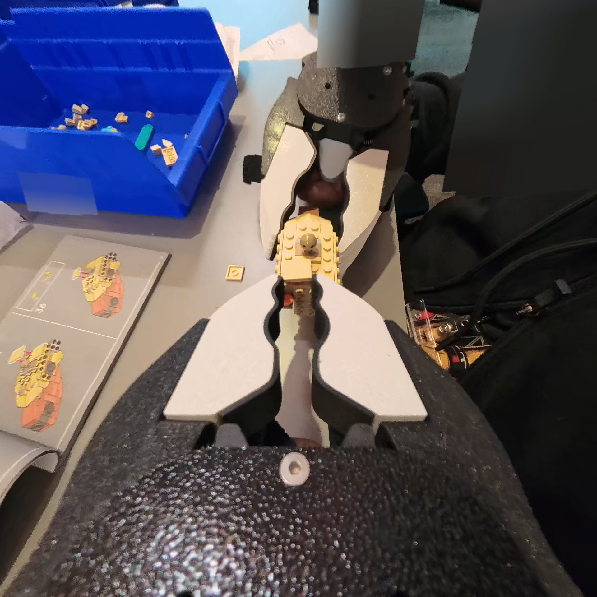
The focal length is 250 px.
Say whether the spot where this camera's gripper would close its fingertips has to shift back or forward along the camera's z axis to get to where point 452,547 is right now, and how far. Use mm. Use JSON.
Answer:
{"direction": "back", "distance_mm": 103}

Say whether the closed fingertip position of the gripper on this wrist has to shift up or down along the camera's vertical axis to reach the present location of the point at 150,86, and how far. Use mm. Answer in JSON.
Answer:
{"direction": "up", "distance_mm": 274}

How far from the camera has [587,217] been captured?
14.9 cm

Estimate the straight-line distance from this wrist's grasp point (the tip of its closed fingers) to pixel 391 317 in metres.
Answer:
0.12

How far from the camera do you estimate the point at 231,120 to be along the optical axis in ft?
1.16

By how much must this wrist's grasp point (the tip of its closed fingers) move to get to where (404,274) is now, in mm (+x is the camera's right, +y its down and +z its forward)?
(117, -16, 132)

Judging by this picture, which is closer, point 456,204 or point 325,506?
point 325,506

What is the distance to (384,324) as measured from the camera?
9.2cm

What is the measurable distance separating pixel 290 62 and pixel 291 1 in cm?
45.1

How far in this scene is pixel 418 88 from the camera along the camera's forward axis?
24.1 centimetres

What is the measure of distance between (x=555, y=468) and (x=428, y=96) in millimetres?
313

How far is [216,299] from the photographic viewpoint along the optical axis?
0.784 ft

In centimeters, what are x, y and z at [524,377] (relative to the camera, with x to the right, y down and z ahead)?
(14.9, 5.2, 16.6)

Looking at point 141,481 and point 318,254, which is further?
point 318,254

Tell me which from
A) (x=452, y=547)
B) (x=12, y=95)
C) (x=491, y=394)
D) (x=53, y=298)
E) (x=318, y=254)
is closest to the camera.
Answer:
(x=452, y=547)

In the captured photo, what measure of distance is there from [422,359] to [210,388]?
6.4 centimetres

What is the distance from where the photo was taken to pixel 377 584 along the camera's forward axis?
0.04 m

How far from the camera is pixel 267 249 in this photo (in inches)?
7.09

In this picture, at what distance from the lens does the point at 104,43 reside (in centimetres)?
30.4

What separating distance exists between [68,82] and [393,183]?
479mm

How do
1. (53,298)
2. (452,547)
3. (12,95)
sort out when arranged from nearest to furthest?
(452,547) < (53,298) < (12,95)

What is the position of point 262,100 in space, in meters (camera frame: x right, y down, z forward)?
(-0.053, -0.292, 0.370)

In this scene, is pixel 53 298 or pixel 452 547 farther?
pixel 53 298

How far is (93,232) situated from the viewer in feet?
0.92

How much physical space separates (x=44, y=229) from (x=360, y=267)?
35.6 centimetres

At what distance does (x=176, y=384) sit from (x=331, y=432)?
15.3 cm

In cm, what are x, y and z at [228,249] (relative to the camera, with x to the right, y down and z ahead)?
(-7.3, -5.1, 26.3)
